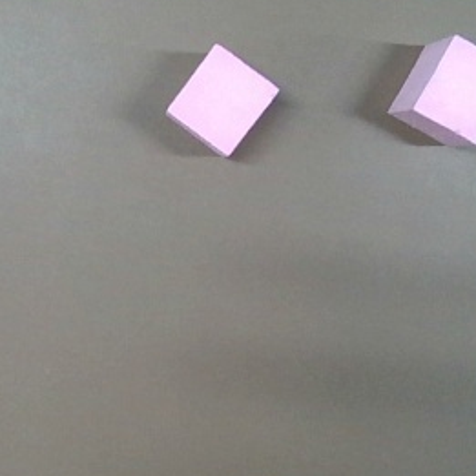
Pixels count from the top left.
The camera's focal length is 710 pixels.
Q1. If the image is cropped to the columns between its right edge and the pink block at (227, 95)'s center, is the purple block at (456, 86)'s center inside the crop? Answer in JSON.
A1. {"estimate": "yes"}

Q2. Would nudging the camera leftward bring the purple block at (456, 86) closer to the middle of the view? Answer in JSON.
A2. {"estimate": "no"}

